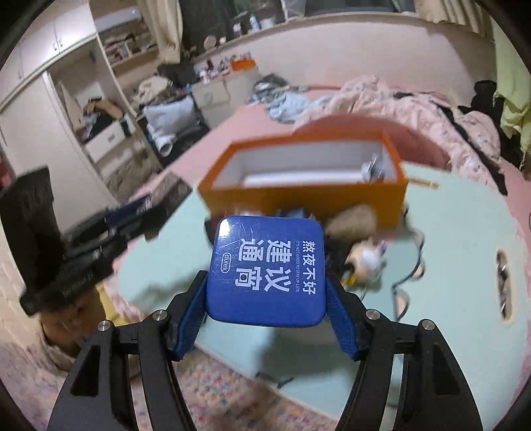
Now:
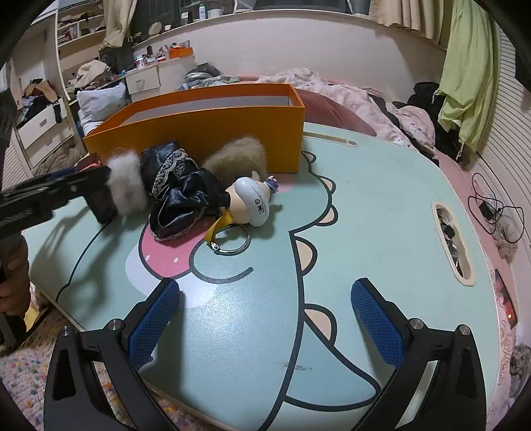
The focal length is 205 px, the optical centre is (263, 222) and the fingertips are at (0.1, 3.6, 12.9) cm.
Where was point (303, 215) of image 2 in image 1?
[402, 269]
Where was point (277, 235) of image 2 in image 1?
[383, 287]
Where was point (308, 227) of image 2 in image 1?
[405, 280]
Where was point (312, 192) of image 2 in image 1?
[408, 246]
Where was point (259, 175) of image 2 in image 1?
[372, 239]
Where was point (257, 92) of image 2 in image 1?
[353, 138]
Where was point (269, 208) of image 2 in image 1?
[380, 268]
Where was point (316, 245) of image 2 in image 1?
[410, 293]
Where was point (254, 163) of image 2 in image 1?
[370, 232]
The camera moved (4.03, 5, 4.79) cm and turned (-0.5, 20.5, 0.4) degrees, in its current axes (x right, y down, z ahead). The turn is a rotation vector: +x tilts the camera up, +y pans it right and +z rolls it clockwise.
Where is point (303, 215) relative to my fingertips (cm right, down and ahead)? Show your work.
Match in image 1: (402, 269)
Lens distortion: too large to triangulate
Estimated depth ≈ 15.7 cm
Right of the camera = (x - centre x) · depth / focal length = (303 - 263) · 15.7 / 205 = 3.1 cm
Down from the camera = (y - centre y) · depth / focal length = (215 - 222) · 15.7 / 205 = -0.5 cm
Offset = (right, down, depth) - fingertips = (3.1, -0.5, 15.7) - (0.1, 3.6, 12.9) = (3.0, -4.1, 2.8) cm
Would the fingertips close on that exact spot? no
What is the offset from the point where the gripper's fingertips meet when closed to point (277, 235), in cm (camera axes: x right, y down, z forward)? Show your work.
Match in image 1: (383, 287)
Lens distortion: too large to triangulate
Estimated depth ≈ 14.4 cm
Right of the camera = (x - centre x) · depth / focal length = (277 - 263) · 14.4 / 205 = 1.0 cm
Down from the camera = (y - centre y) · depth / focal length = (235 - 222) · 14.4 / 205 = 0.9 cm
Offset = (right, down, depth) - fingertips = (1.0, 0.9, 14.4) - (0.1, 3.6, 12.9) = (0.9, -2.7, 1.5) cm
Would the fingertips close on that exact spot? no
